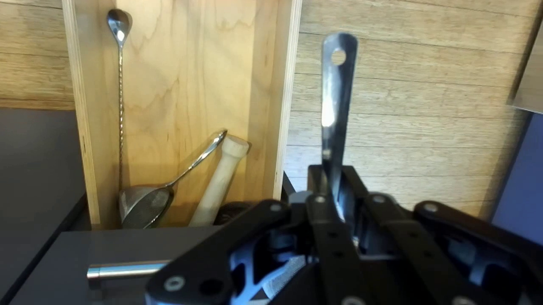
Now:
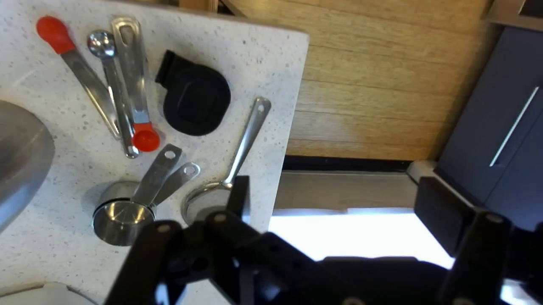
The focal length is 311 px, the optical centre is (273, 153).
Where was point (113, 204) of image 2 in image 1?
out of view
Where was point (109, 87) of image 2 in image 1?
out of view
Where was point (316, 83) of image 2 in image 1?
hidden
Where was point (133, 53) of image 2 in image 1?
out of view
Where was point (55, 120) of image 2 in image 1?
out of view
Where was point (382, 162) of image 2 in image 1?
hidden
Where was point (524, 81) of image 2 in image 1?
out of view
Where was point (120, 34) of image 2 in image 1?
out of view
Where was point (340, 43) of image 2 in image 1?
[370, 141]
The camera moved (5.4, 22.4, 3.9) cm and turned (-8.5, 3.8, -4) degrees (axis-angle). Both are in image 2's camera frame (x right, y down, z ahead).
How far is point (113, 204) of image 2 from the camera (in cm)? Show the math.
Match in image 1: out of view, so can't triangulate
Estimated depth ≈ 29.0 cm
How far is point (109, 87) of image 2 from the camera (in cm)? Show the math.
Match in image 1: out of view, so can't triangulate
Estimated depth ≈ 26.2 cm
